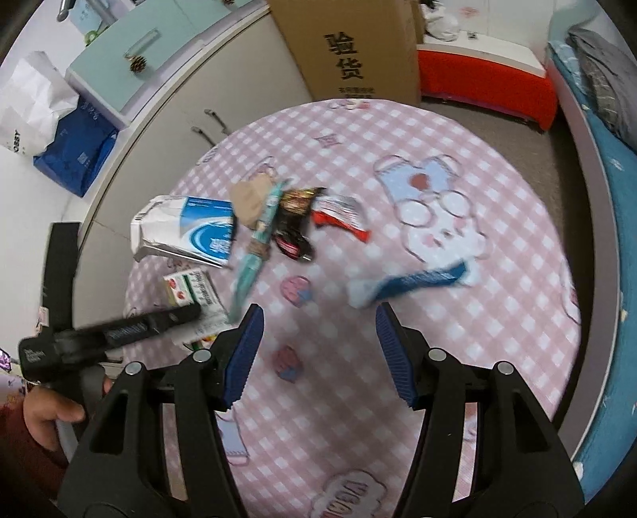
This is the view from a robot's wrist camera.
In three-dimensional space, how far apart are the spot at (251, 320) and the tall cardboard box at (350, 52)?
A: 60.8 centimeters B: 95.4 centimeters C: 149.7 centimeters
B
Find the distance between the tall cardboard box at (350, 52) and the camera.
A: 68.9 centimeters B: 46.3 centimeters
A
From this vantage point, how far off is the red box at (482, 87)?
A: 50.7 centimeters B: 83.1 centimeters
B
